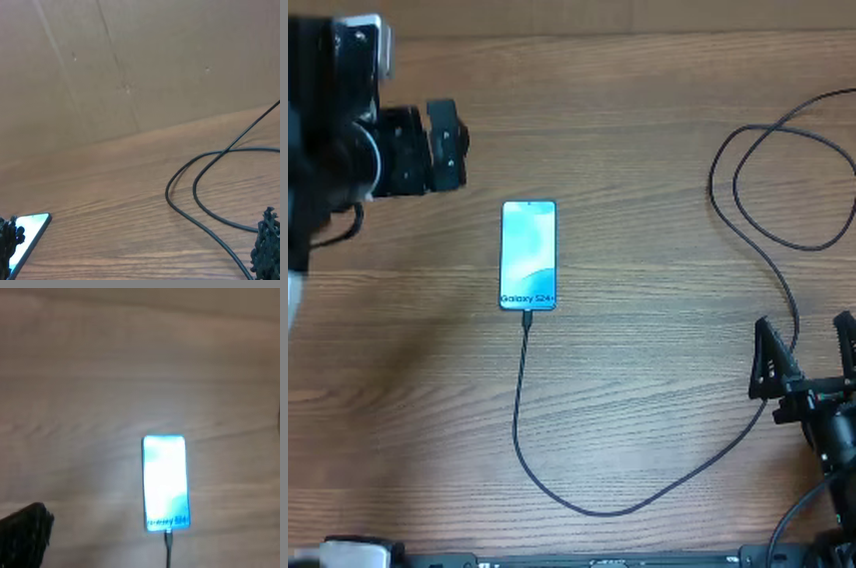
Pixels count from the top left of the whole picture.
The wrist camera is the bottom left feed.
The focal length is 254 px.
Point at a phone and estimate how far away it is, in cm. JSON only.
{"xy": [165, 483], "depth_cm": 43.3}
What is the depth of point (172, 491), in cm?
43.2
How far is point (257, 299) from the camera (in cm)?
61.5
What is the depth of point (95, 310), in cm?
49.9
